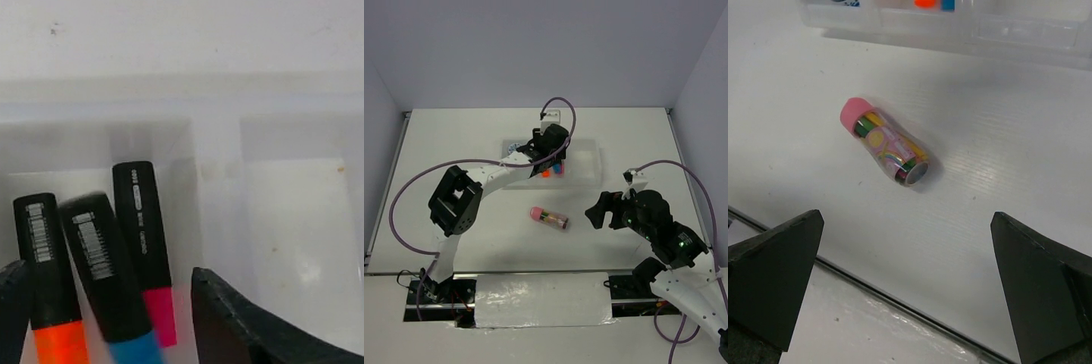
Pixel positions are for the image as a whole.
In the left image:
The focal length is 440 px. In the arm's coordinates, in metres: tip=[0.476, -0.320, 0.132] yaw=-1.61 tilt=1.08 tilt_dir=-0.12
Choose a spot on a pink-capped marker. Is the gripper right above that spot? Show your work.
Pink-capped marker: at (142, 251)
Where the gripper would land: (96, 286)
Gap right in the picture ≈ 0.026 m
Gap up in the picture ≈ 0.020 m
Picture right, in the arm's axes = (cos(yaw), sin(yaw)) = (cos(-1.61), sin(-1.61)) = (-0.039, -0.999)
Picture up, in the arm's axes = (-sin(yaw), cos(yaw)) = (0.999, -0.039)
Move = gap right × picture right + gap up × picture up = 0.026 × (-0.039, -0.999) + 0.020 × (0.999, -0.039) = (0.019, -0.027) m
Goal = tip + move = (0.476, -0.320) + (0.019, -0.027) = (0.495, -0.347) m
Distance to move = √(0.019² + (-0.027)²) = 0.033 m
Lined up (within 0.02 m)? 0.033 ≥ 0.02, so no
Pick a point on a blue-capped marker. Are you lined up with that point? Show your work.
Blue-capped marker: at (111, 301)
Where the gripper would land: (96, 286)
Gap right in the picture ≈ 0.007 m
Gap up in the picture ≈ -0.007 m
Picture right, in the arm's axes = (cos(yaw), sin(yaw)) = (cos(-1.61), sin(-1.61)) = (-0.039, -0.999)
Picture up, in the arm's axes = (-sin(yaw), cos(yaw)) = (0.999, -0.039)
Move = gap right × picture right + gap up × picture up = 0.007 × (-0.039, -0.999) + (-0.007) × (0.999, -0.039) = (-0.007, -0.007) m
Goal = tip + move = (0.476, -0.320) + (-0.007, -0.007) = (0.469, -0.327) m
Distance to move = √((-0.007)² + (-0.007)²) = 0.010 m
Lined up (within 0.02 m)? 0.010 < 0.02, so yes
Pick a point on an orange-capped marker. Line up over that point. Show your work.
Orange-capped marker: at (51, 312)
Where the gripper would land: (96, 286)
Gap right in the picture ≈ -0.023 m
Gap up in the picture ≈ -0.013 m
Picture right, in the arm's axes = (cos(yaw), sin(yaw)) = (cos(-1.61), sin(-1.61)) = (-0.039, -0.999)
Picture up, in the arm's axes = (-sin(yaw), cos(yaw)) = (0.999, -0.039)
Move = gap right × picture right + gap up × picture up = -0.023 × (-0.039, -0.999) + (-0.013) × (0.999, -0.039) = (-0.012, 0.023) m
Goal = tip + move = (0.476, -0.320) + (-0.012, 0.023) = (0.464, -0.297) m
Distance to move = √((-0.012)² + 0.023²) = 0.026 m
Lined up before the move (within 0.02 m)? 0.026 ≥ 0.02, so no
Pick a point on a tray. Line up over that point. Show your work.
Tray: at (352, 111)
Where the gripper would land: (96, 286)
Gap right in the picture ≈ 0.115 m
Gap up in the picture ≈ 0.080 m
Picture right, in the arm's axes = (cos(yaw), sin(yaw)) = (cos(-1.61), sin(-1.61)) = (-0.039, -0.999)
Picture up, in the arm's axes = (-sin(yaw), cos(yaw)) = (0.999, -0.039)
Move = gap right × picture right + gap up × picture up = 0.115 × (-0.039, -0.999) + 0.080 × (0.999, -0.039) = (0.075, -0.118) m
Goal = tip + move = (0.476, -0.320) + (0.075, -0.118) = (0.551, -0.438) m
Distance to move = √(0.075² + (-0.118)²) = 0.140 m
Lined up before the move (within 0.02 m)? 0.140 ≥ 0.02, so no
